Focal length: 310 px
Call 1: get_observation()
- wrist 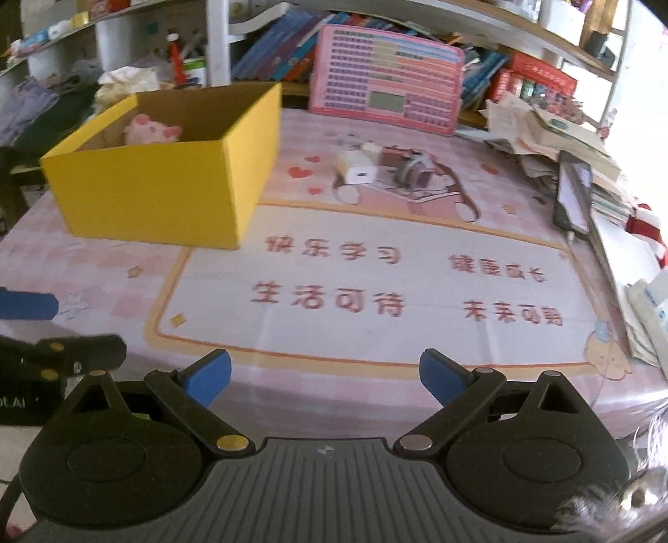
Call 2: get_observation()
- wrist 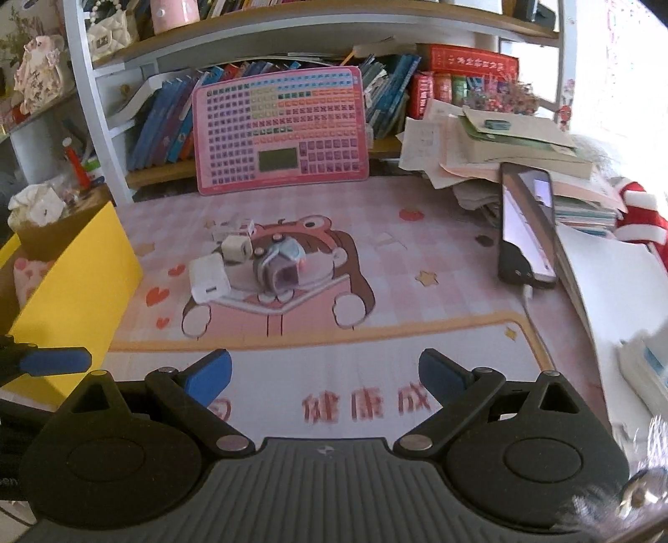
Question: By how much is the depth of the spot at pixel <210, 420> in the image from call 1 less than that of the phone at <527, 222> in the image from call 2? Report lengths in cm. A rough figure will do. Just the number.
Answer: 25

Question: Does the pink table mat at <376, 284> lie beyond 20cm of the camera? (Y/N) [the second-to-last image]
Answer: Y

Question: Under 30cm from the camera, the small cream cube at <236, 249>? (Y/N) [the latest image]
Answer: N

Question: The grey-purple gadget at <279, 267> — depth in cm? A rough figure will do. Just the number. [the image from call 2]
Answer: 32

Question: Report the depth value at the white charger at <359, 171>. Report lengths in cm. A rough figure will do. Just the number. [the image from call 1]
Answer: 40

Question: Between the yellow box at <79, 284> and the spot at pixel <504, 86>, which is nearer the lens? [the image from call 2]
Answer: yellow box at <79, 284>

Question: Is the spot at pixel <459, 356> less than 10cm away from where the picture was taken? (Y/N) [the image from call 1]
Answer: N

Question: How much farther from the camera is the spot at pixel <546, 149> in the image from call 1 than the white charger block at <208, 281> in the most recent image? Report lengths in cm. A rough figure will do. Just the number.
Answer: 10

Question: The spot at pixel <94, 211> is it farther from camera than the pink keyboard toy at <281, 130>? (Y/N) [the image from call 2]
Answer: N

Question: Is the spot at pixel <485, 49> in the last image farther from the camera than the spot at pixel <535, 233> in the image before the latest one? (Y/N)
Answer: Y

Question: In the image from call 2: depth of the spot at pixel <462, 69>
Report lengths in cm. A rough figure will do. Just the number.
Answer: 49

